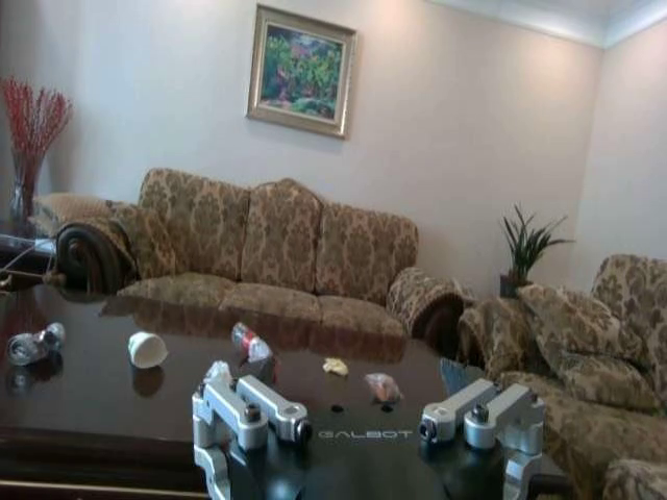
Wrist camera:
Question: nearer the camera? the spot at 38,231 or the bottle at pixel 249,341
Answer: The bottle at pixel 249,341.

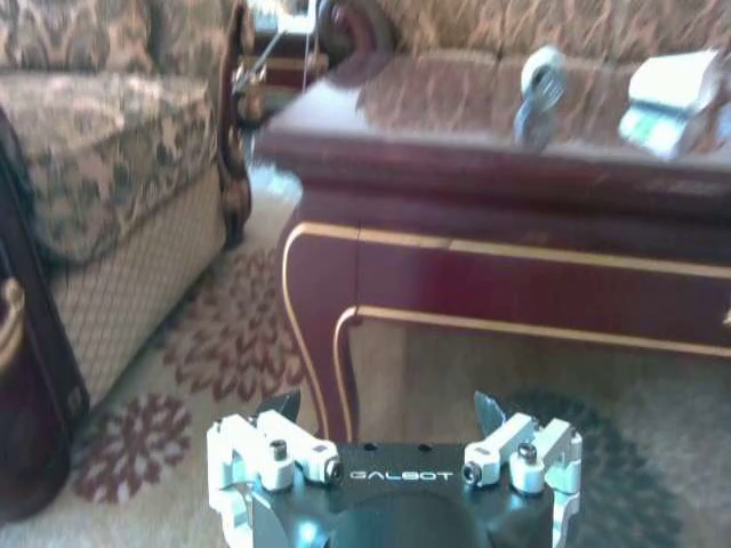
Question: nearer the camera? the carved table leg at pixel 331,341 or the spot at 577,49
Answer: The carved table leg at pixel 331,341.

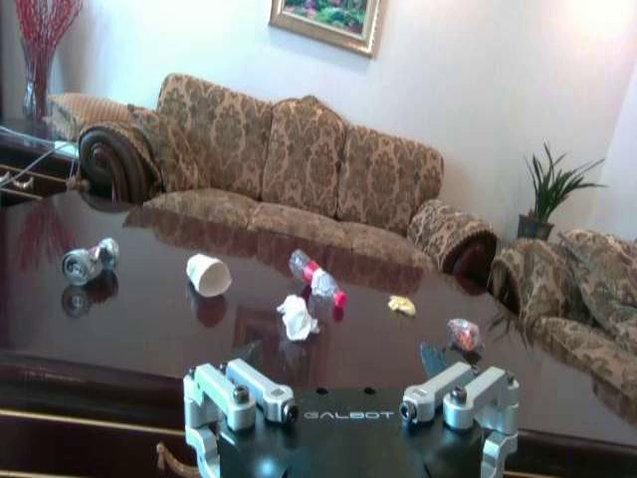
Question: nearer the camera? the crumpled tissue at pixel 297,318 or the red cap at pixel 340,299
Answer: The crumpled tissue.

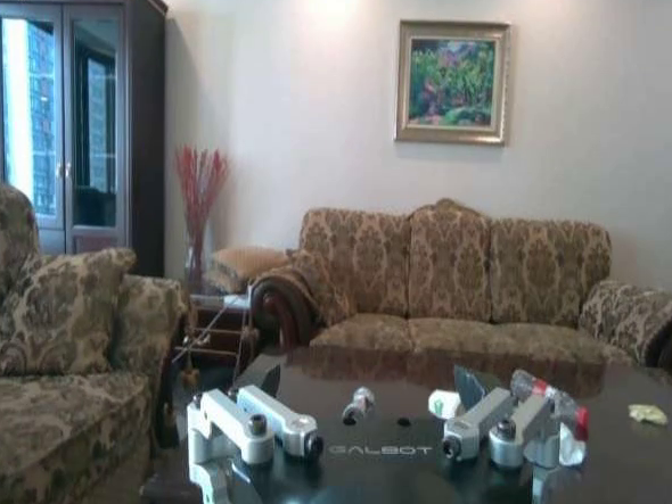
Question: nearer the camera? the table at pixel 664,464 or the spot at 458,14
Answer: The table at pixel 664,464.

